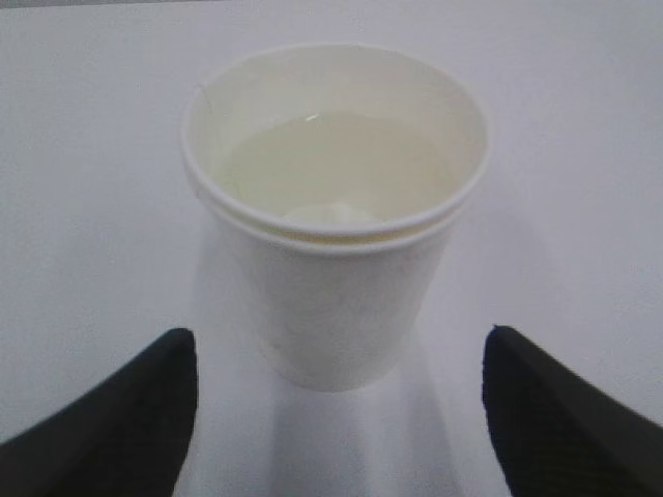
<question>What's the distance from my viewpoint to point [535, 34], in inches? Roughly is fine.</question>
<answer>It's about 13 in away.</answer>
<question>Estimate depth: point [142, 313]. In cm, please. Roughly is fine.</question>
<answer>It's 18 cm away.</answer>
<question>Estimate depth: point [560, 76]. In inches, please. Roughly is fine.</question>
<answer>The depth is 12 in.</answer>
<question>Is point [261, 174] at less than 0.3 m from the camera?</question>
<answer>yes</answer>
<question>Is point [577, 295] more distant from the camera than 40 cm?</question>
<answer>no</answer>
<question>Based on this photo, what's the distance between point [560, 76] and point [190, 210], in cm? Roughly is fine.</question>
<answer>Estimated: 22 cm.</answer>
